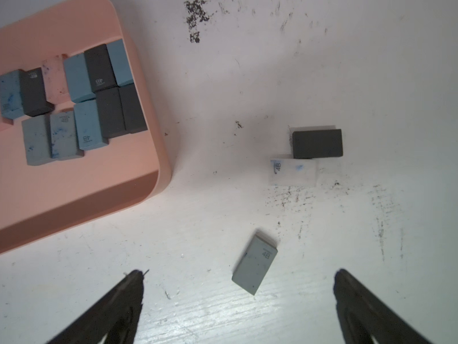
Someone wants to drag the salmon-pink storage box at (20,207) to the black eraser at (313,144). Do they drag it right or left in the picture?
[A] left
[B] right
B
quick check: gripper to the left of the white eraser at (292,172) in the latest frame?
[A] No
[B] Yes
B
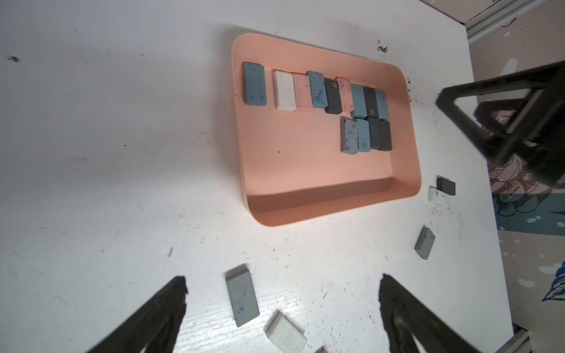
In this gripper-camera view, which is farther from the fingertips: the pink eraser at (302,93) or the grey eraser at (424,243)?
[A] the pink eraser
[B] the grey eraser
B
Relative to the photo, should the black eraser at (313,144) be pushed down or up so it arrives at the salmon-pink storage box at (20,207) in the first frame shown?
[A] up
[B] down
B
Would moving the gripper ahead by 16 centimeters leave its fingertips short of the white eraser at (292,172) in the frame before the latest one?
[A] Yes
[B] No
B
